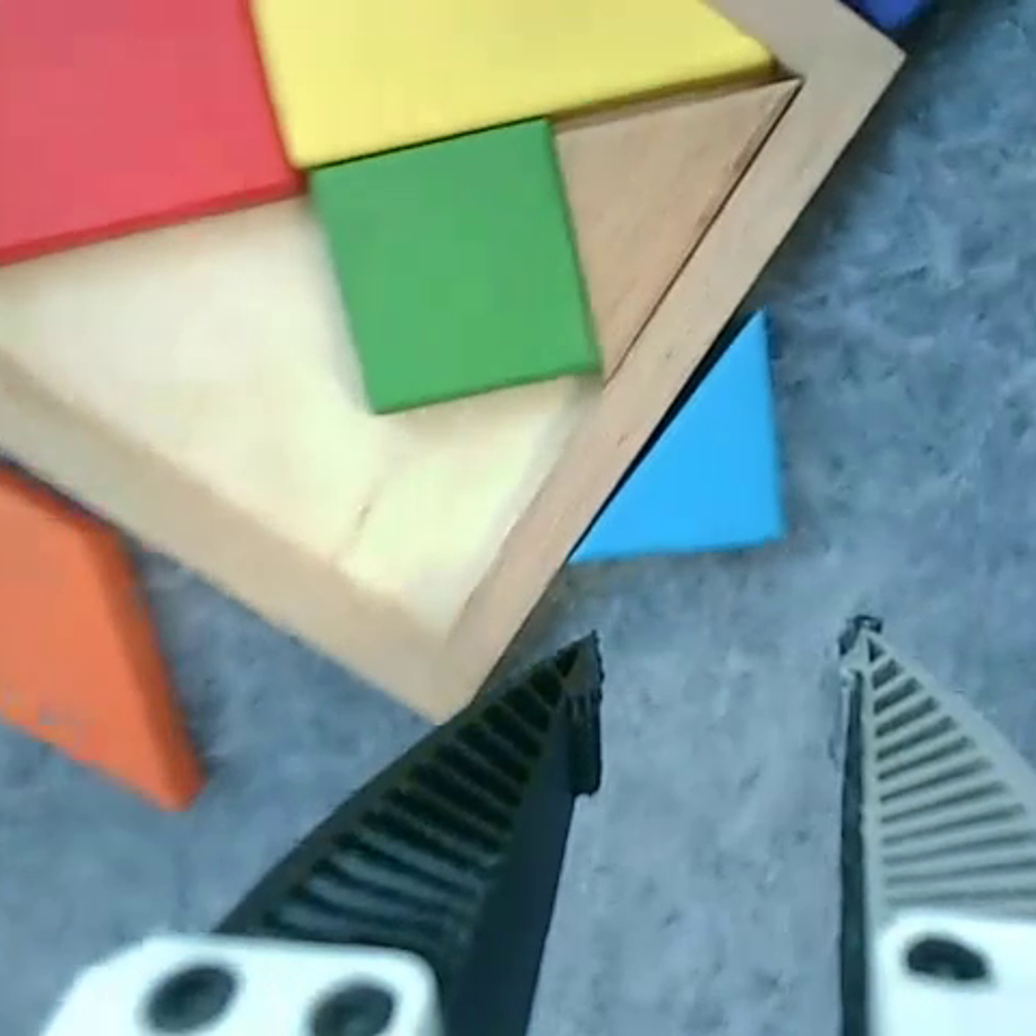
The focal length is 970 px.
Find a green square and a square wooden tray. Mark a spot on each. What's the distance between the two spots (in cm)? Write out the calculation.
Green square: at (456, 257), depth ≈ 14.5 cm
Square wooden tray: at (810, 130), depth ≈ 13.7 cm
Gap in the image plane ≈ 5.4 cm
Depth gap = 14.5 - 13.7 = 0.8 cm
Distance = √(gap in the image plane² + depth gap²) = √(5.4² + 0.8²) = 5.5 cm
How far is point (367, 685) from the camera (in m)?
0.168
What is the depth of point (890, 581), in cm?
15.6
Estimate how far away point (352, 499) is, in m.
0.157
